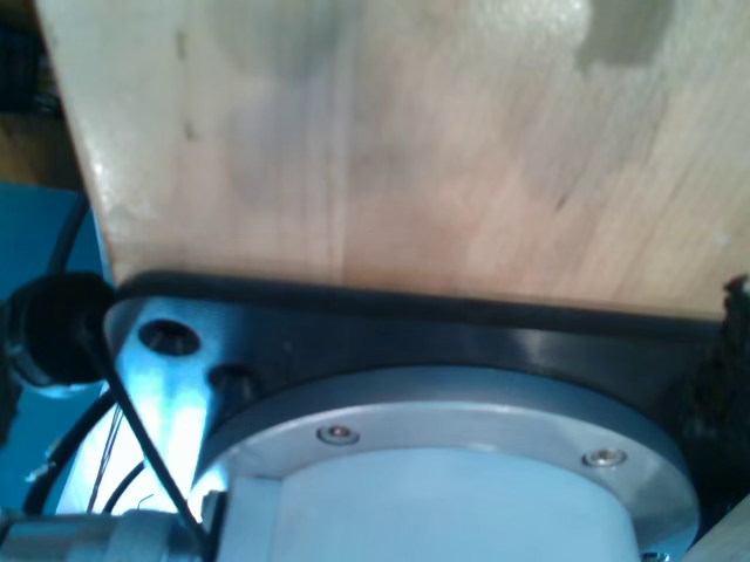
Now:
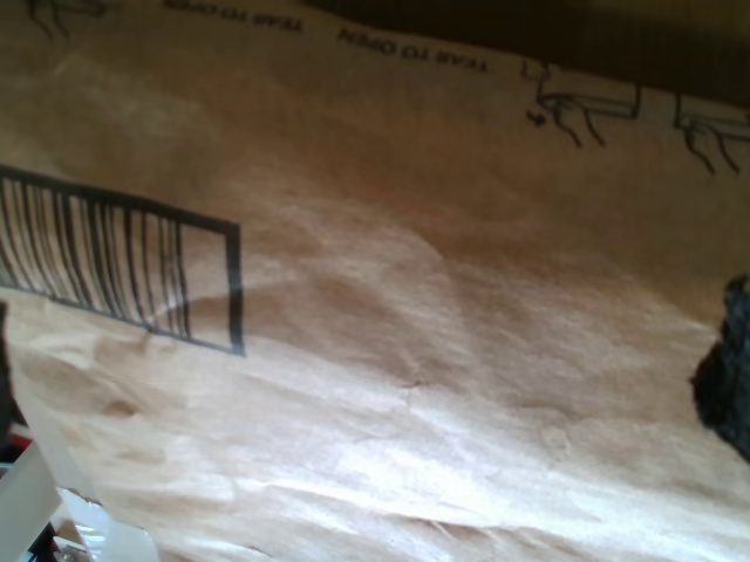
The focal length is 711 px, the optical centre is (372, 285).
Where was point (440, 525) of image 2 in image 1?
out of view
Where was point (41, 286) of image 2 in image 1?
out of view
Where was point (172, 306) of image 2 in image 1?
out of view
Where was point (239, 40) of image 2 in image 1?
out of view
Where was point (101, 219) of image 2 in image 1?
out of view
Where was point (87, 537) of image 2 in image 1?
out of view
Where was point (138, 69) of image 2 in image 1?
out of view
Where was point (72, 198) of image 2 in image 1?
out of view
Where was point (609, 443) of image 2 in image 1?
out of view
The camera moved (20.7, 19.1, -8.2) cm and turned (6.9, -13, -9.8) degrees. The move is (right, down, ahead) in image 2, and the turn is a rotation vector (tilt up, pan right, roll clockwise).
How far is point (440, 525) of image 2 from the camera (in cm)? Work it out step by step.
Match in image 1: out of view, so can't triangulate
Estimated depth ~ 23.3 cm
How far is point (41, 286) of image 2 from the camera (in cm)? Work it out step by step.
Match in image 1: out of view, so can't triangulate
Estimated depth ~ 16.9 cm
